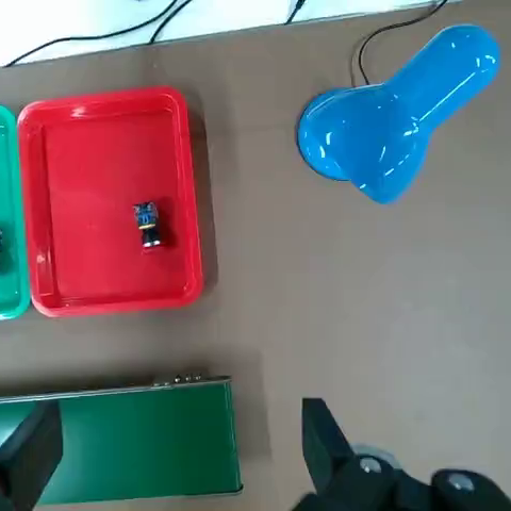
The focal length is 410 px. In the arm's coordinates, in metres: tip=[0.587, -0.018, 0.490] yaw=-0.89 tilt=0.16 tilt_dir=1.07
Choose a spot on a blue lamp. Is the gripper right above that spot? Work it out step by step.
Blue lamp: pixel (398, 113)
Where the gripper would land: (223, 302)
Gap right in the image ≈ 0.148 m
Gap up in the image ≈ 0.170 m
Image right, in the arm's axes = (cos(yaw), sin(yaw)) = (cos(-0.89), sin(-0.89)) = (0.629, -0.777)
Image up, in the arm's axes = (-sin(yaw), cos(yaw)) = (0.777, 0.629)
Move = gap right × image right + gap up × image up = 0.148 × (0.629, -0.777) + 0.170 × (0.777, 0.629) = (0.225, -0.008) m
Goal = tip + move = (0.587, -0.018) + (0.225, -0.008) = (0.812, -0.026) m
Distance to move = √(0.225² + (-0.008)²) = 0.225 m
Lined up (within 0.02 m)? 0.225 ≥ 0.02, so no
